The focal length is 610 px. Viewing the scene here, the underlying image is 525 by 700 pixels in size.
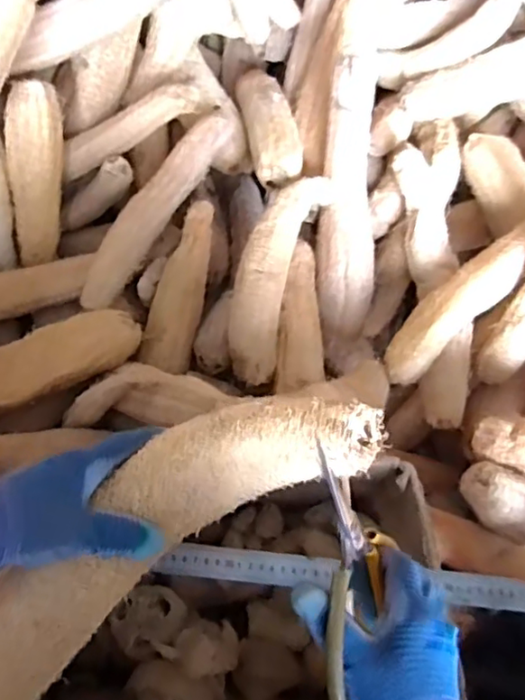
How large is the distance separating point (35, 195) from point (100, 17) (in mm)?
248

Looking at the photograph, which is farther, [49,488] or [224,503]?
[224,503]

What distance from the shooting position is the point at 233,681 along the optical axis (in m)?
0.64

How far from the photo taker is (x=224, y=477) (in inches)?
15.13

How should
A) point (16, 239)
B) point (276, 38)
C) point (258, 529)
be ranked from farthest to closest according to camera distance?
point (276, 38) → point (16, 239) → point (258, 529)

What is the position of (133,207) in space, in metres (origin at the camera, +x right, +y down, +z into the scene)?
(-0.184, -0.196, 0.844)

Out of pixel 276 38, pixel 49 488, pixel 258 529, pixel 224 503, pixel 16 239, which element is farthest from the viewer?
pixel 276 38

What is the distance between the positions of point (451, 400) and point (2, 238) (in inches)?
26.61

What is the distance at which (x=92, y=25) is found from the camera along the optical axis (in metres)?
0.82

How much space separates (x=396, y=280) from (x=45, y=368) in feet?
1.75

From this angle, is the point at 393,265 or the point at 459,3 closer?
the point at 393,265

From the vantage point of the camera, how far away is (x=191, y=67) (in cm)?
95.2

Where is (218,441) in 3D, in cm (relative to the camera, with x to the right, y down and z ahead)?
(-3.0, 6.0, 38.1)

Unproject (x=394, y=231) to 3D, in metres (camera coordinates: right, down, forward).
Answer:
(0.192, -0.174, 0.958)

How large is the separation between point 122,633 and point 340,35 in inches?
33.90

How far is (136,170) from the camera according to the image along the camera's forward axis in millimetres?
948

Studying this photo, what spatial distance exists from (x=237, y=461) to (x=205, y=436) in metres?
0.03

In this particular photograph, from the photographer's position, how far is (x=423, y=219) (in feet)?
3.00

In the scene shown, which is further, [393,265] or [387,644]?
[393,265]

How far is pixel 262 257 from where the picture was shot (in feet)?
2.59

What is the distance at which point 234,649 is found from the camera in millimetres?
609

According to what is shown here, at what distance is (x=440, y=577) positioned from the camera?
1.842ft

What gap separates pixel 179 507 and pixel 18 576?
0.11 m
